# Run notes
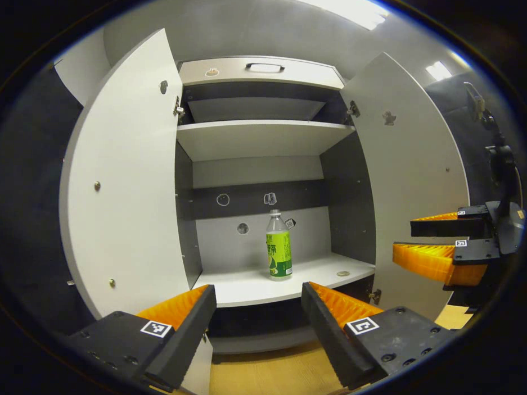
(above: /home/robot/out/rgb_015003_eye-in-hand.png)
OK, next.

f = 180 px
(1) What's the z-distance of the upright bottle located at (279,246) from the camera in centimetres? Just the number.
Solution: 44.9
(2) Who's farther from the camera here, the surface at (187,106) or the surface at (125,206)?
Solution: surface at (187,106)
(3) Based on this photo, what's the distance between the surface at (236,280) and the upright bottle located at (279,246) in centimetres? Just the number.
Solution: 17.9
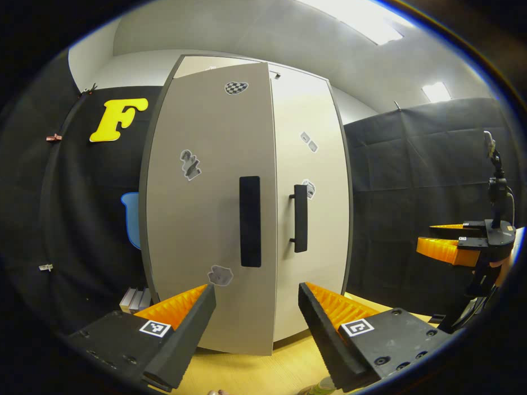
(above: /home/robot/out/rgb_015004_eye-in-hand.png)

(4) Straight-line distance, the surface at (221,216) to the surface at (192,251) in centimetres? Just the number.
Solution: 9.2
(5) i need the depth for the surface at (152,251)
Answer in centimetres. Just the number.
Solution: 29.7
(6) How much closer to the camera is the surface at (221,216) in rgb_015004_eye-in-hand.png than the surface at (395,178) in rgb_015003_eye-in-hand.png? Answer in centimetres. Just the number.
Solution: 4.9
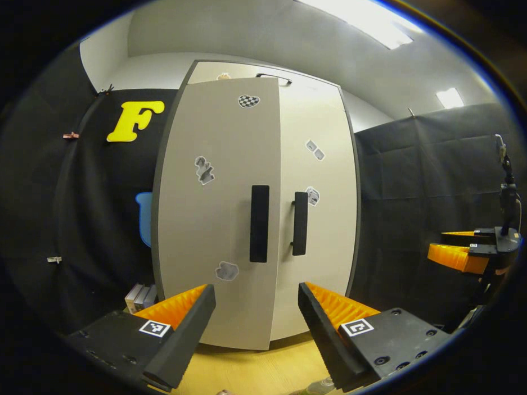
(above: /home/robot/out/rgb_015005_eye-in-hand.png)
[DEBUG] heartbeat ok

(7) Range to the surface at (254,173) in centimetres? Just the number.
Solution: 28.9
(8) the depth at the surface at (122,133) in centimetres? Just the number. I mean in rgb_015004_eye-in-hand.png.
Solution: 62.9
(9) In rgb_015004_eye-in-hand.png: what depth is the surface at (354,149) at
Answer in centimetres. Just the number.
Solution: 119.5
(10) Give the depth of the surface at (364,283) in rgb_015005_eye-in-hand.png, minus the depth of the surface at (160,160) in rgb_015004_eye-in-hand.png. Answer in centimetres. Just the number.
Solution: 70.3
